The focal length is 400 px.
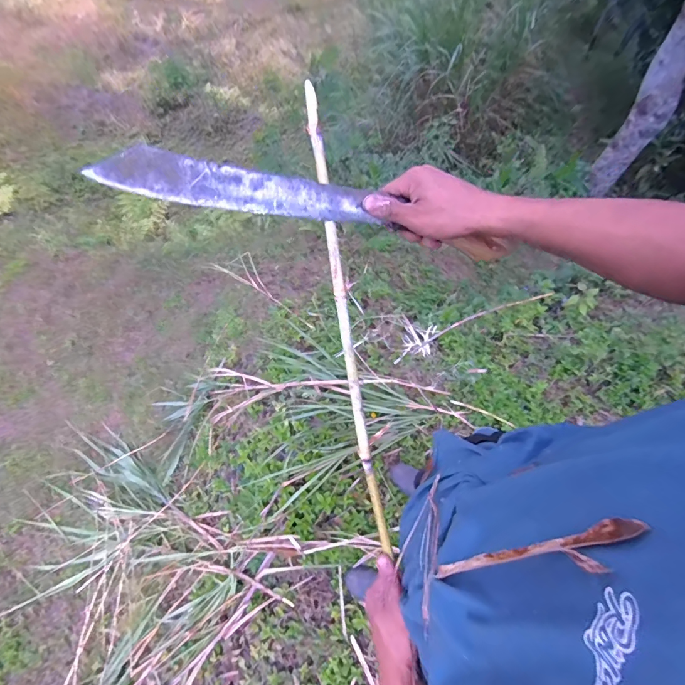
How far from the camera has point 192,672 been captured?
1.541 metres

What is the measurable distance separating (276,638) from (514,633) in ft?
4.475

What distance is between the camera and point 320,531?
53.49 inches

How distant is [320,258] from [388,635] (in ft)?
7.830

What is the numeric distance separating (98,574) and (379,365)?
2.047 metres

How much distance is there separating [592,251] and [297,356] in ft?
5.010

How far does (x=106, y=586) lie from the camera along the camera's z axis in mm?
2235

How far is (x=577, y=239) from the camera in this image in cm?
37.4

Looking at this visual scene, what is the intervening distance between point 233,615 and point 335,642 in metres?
0.452

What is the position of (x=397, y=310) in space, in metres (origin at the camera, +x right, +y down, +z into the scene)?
(0.278, -0.163, 2.038)

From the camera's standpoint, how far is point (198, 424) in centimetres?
226.7

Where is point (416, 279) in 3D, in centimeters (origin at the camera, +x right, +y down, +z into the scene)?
(51.1, -43.7, 279.5)

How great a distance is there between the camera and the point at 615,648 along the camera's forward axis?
18.8 centimetres

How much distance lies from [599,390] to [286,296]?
5.303 ft

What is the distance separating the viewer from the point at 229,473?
1823mm

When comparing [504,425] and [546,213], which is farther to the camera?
[504,425]

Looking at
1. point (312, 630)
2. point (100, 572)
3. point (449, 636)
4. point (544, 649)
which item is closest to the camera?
point (544, 649)

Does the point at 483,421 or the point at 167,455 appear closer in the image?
the point at 483,421

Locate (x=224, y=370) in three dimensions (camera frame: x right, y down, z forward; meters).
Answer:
(-0.633, 0.150, 2.170)

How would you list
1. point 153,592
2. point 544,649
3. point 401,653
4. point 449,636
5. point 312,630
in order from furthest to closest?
point 153,592, point 312,630, point 401,653, point 449,636, point 544,649

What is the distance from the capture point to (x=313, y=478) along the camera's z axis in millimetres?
1431

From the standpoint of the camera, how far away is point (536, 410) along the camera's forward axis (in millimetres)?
1547
